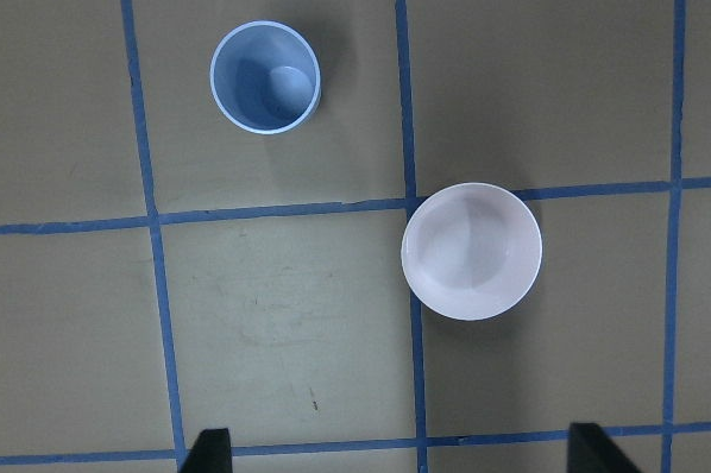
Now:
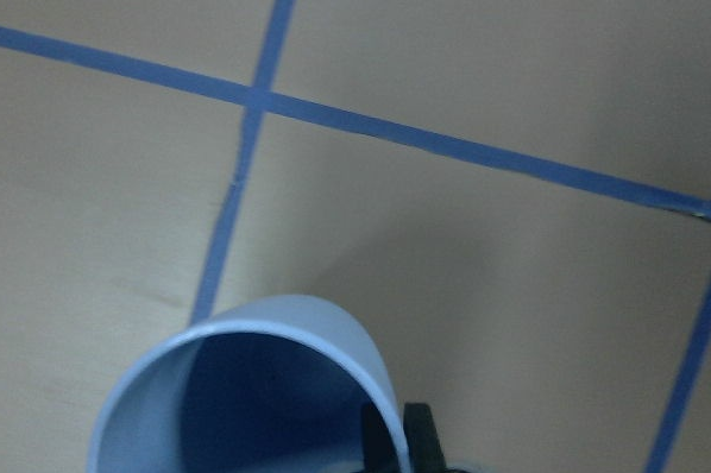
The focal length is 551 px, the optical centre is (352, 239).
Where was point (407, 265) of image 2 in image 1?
[479, 30]
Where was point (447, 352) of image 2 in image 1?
[514, 73]
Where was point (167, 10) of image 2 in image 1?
out of view
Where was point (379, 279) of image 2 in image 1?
[465, 43]
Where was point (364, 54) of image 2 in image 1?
out of view
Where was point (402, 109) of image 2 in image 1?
out of view
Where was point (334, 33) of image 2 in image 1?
out of view
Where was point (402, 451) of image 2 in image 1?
on the gripper
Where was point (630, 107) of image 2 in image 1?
out of view
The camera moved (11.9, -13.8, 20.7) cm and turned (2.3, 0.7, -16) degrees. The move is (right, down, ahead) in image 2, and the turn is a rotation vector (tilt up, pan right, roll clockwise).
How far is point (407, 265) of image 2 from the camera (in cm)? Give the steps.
Match in image 1: (479, 30)
Lens distortion: small
Corrected for the turn = (479, 30) rotated by (-2.3, -0.7, 16) degrees = (519, 97)
Disparity in y = 97 − 265 = -168 px
Pixels from centre = 97 − 239 = -142 px
Depth = (focal length × move down − pixels from centre × move ahead) / disparity = (551 × (-13.8) − (-142) × 20.7) / (-168) = (-7603.8 − (-2939.4)) / (-168) = -4664.4 / (-168) = 27.8 cm
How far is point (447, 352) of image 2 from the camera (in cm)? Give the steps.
Match in image 1: (514, 73)
Lens distortion: small
Corrected for the turn = (514, 73) rotated by (-2.3, -0.7, 16) degrees = (541, 146)
Disparity in y = 146 − 352 = -206 px
Pixels from centre = 146 − 239 = -93 px
Depth = (focal length × move down − pixels from centre × move ahead) / disparity = (551 × (-13.8) − (-93) × 20.7) / (-206) = (-7603.8 − (-1925.1)) / (-206) = -5678.7 / (-206) = 27.6 cm
